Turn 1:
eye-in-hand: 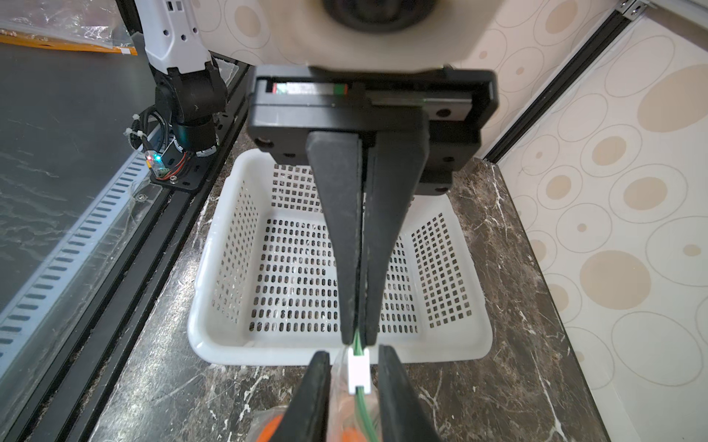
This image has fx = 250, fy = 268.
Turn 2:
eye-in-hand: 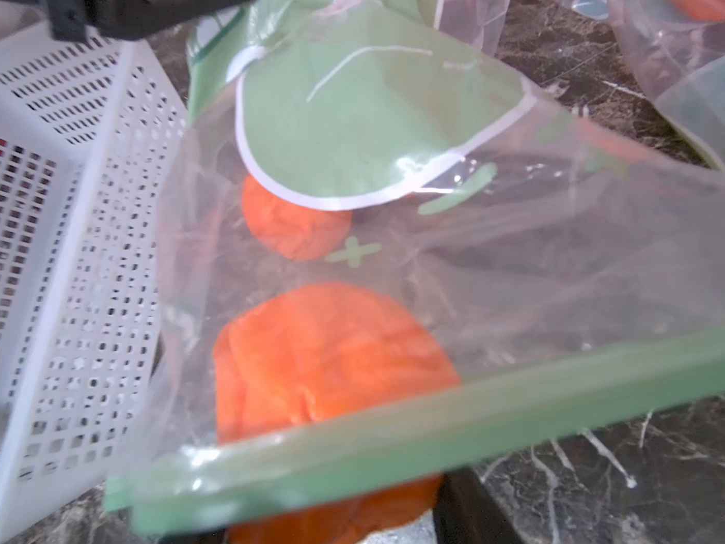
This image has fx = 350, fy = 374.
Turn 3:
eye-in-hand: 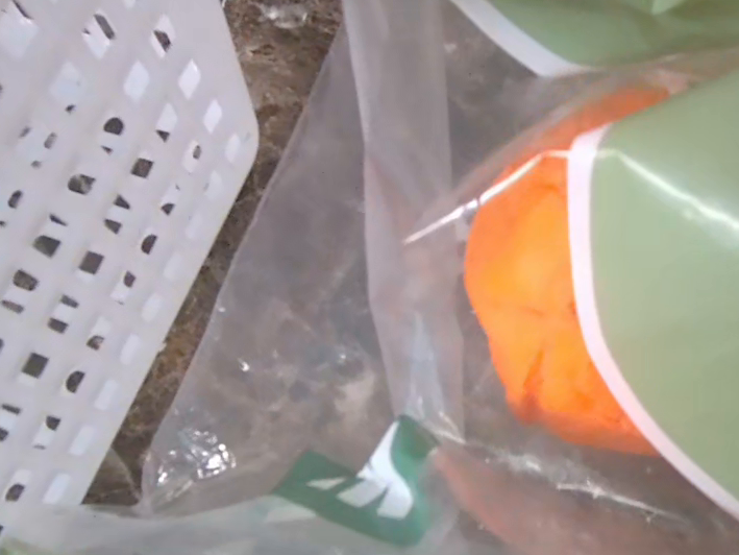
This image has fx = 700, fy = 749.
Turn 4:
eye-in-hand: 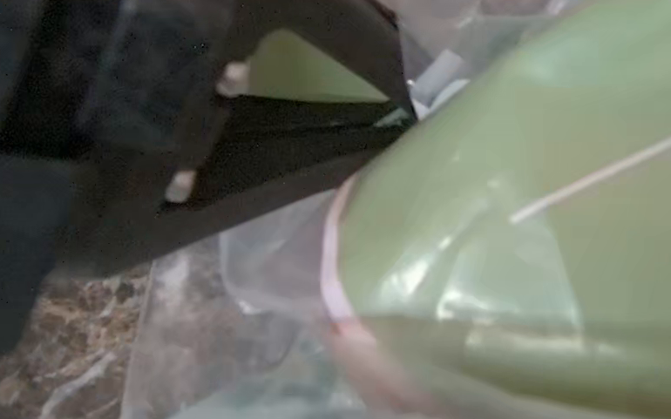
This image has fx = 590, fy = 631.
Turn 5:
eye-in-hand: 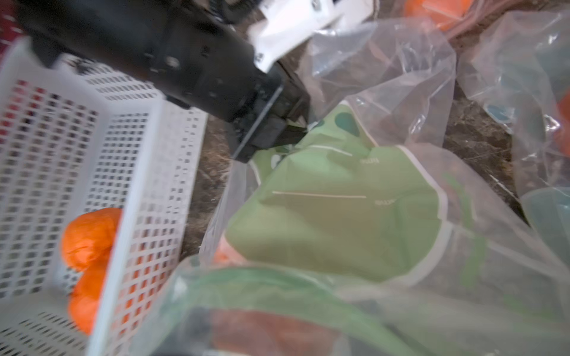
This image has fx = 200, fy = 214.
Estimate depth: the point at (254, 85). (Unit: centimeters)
13.9
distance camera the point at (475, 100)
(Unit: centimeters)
20.4
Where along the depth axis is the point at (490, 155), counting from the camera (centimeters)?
19.1
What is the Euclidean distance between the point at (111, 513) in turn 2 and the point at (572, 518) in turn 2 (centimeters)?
9.4
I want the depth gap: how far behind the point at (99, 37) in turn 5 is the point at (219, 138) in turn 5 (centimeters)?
17.5
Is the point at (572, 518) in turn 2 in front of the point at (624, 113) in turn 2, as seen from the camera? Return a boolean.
True
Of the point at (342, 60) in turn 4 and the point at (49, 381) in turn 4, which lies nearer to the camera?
point at (342, 60) in turn 4
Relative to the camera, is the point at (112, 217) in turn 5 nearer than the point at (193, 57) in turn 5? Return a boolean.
False
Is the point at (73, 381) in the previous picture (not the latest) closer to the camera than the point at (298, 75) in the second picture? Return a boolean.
False
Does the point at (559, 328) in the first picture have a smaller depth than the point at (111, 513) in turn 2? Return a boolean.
False
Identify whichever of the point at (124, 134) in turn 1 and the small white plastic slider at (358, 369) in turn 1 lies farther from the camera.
point at (124, 134) in turn 1
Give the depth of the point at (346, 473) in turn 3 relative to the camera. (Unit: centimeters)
16.9
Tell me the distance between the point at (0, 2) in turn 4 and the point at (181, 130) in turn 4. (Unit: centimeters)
2.0
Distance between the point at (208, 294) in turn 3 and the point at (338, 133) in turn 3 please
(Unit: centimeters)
5.5
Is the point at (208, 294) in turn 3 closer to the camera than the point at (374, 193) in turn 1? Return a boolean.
False
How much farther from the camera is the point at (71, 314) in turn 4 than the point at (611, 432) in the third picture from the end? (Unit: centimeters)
10.0
